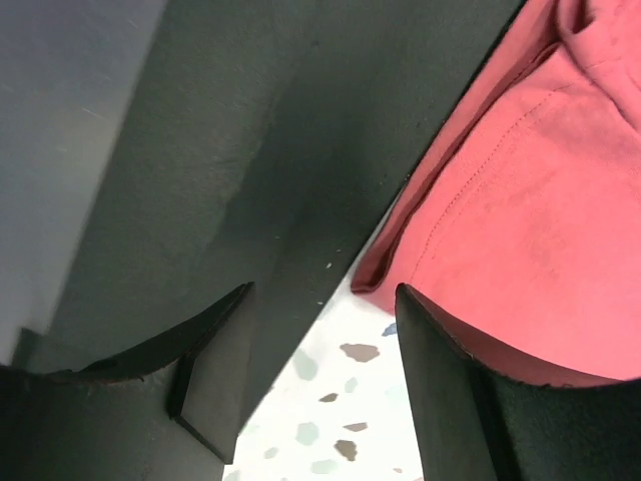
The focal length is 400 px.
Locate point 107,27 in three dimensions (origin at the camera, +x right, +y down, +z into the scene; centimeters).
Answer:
(-7.7, -7.6, 13.6)

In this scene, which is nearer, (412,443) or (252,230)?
(252,230)

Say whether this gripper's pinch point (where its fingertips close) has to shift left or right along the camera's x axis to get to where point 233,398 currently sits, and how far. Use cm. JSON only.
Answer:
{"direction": "left", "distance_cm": 2.6}

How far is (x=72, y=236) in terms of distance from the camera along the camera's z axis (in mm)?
166

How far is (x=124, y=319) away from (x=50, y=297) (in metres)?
0.033

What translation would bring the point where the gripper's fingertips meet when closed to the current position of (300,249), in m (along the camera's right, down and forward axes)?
(-0.011, -0.017, 0.026)

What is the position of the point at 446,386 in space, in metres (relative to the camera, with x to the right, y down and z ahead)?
(0.026, 0.031, 0.087)

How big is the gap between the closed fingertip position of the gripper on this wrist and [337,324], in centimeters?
5.2

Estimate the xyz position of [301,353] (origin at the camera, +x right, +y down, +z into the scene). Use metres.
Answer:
(-0.014, 0.055, 0.203)

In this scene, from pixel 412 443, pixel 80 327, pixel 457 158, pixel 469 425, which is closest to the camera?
pixel 469 425

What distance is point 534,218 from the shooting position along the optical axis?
17.8 centimetres

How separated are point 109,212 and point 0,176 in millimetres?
43

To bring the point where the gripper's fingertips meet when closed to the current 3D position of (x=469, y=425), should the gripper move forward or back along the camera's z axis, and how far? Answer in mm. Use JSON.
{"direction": "back", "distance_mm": 76}

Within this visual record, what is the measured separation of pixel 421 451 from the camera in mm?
111

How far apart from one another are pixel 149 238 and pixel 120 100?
5.6 centimetres

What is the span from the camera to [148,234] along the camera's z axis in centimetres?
16.7

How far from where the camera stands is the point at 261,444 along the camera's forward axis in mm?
229

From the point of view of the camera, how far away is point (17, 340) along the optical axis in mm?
185

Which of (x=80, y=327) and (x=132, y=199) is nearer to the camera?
(x=132, y=199)

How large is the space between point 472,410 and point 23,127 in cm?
17.8

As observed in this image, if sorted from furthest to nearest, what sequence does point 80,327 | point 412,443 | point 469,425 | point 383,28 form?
point 412,443
point 80,327
point 383,28
point 469,425

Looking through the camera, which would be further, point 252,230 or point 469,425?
point 252,230

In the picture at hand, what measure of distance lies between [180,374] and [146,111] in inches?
4.40

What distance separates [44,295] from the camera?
0.577 ft

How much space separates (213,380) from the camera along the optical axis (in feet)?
0.311

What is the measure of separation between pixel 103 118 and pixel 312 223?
3.56 inches

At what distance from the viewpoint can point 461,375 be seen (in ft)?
0.253
